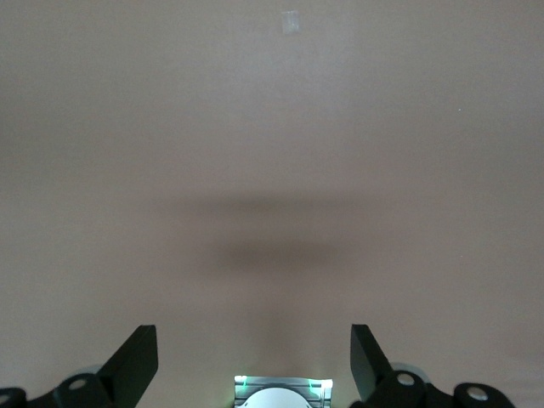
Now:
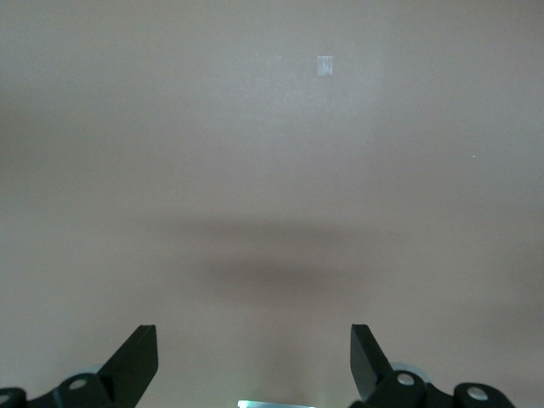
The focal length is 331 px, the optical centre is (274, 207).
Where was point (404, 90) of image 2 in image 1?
[379, 42]
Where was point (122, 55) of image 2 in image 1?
[71, 30]
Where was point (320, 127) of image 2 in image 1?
[292, 90]
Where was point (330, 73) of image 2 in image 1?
[296, 30]
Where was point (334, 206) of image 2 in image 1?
[314, 175]
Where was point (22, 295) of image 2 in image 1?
[9, 290]
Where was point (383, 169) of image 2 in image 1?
[363, 131]
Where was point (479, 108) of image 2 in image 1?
[464, 54]
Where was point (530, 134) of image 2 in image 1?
[522, 79]
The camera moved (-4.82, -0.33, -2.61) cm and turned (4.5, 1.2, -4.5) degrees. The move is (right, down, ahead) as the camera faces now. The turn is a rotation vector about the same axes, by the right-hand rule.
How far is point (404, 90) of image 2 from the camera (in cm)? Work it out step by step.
In image 1: (379, 42)
Lens distortion: small
With the camera's turn undone = (379, 42) rotated by (-4.5, -1.2, 4.5) degrees = (379, 82)
Parallax in x = 379 - 404 = -25 px
Pixels from centre = 379 - 274 = 105 px
Depth = (focal length * move right - pixels from centre * move ahead) / parallax = (331 * (-4.82) - 105 * (-2.61)) / (-25) = (-1595.42 - (-274.05)) / (-25) = -1321.37 / (-25) = 52.9 cm
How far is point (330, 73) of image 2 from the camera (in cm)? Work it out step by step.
In image 1: (296, 30)
Lens distortion: small
With the camera's turn undone = (296, 30) rotated by (-4.5, -1.2, 4.5) degrees = (301, 64)
Parallax in x = 301 - 330 = -29 px
Pixels from centre = 301 - 274 = 27 px
Depth = (focal length * move right - pixels from centre * move ahead) / parallax = (331 * (-4.82) - 27 * (-2.61)) / (-29) = (-1595.42 - (-70.47)) / (-29) = -1524.95 / (-29) = 52.6 cm
